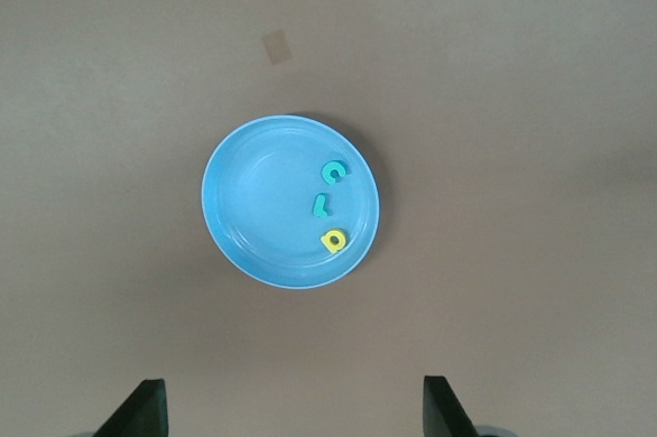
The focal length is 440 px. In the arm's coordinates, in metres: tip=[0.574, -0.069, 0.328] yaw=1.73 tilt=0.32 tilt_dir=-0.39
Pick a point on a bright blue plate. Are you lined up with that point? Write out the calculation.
Bright blue plate: pixel (262, 182)
Where the gripper would land: (366, 177)
Offset right in the picture ~ -0.115 m
Offset up in the picture ~ -0.010 m
Picture right, in the arm's axes = (cos(yaw), sin(yaw)) = (cos(1.73), sin(1.73)) = (-0.159, 0.987)
Picture up, in the arm's axes = (-sin(yaw), cos(yaw)) = (-0.987, -0.159)
Move = offset right * picture right + offset up * picture up = -0.115 * (-0.159, 0.987) + (-0.010) * (-0.987, -0.159) = (0.028, -0.112) m
New position = tip + move = (0.574, -0.069) + (0.028, -0.112) = (0.602, -0.181) m
Length of the move = sqrt(0.028**2 + (-0.112)**2) = 0.115 m
Lined up (within 0.02 m)? 0.115 >= 0.02, so no
